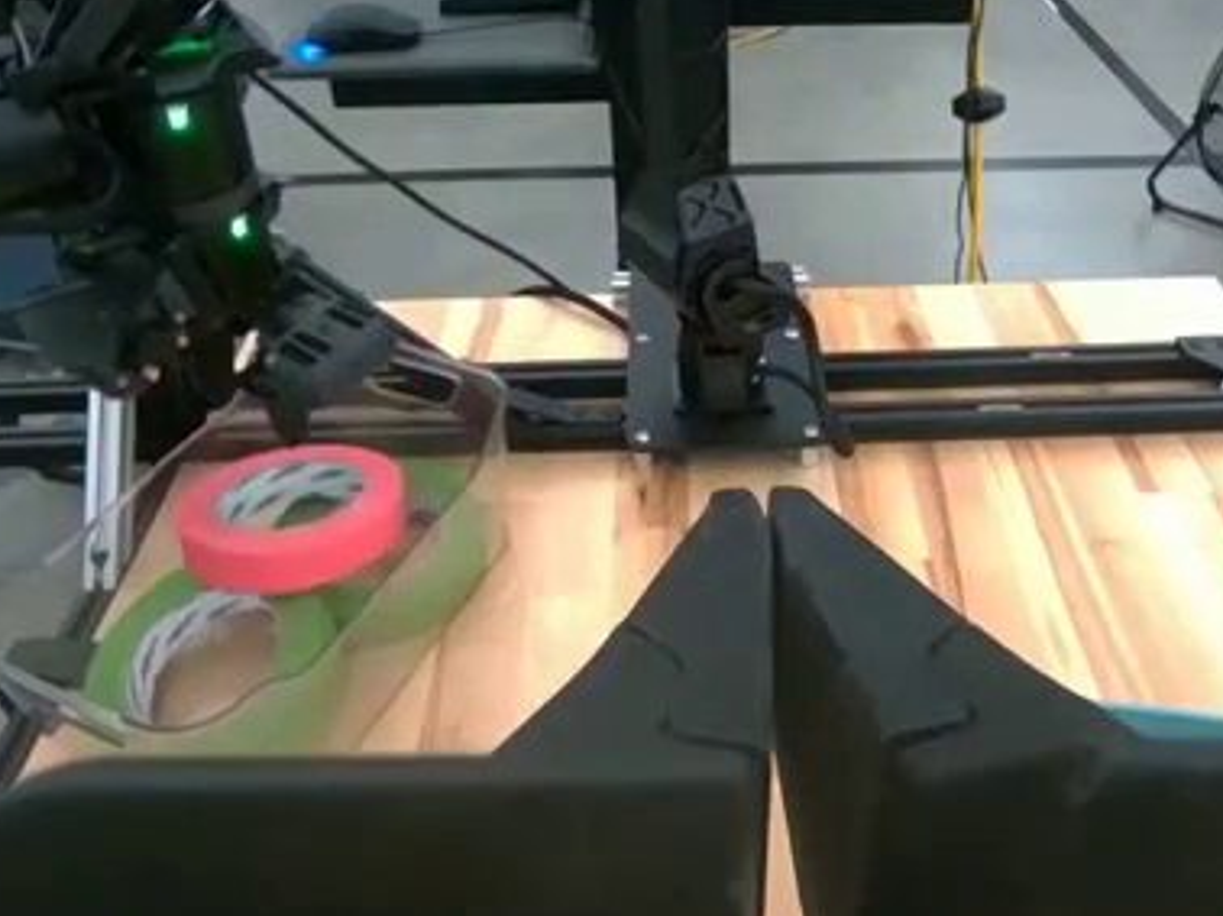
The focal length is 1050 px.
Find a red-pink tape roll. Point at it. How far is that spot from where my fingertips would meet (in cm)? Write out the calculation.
Where the fingertips would meet: pixel (768, 536), depth ≈ 10.9 cm
Red-pink tape roll: pixel (253, 558), depth ≈ 52.3 cm
Ahead = object depth − fingertip depth = 52.3 − 10.9 = 41.4 cm
Right of the fingertips ≈ -21.7 cm
Down from the fingertips ≈ 8.2 cm
Total distance = √(ahead² + right² + down²) = √(41.4² + (-21.7)² + 8.2²) = 47.5 cm
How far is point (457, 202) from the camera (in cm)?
279.9
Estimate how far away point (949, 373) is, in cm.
72.1
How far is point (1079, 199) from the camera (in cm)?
274.5
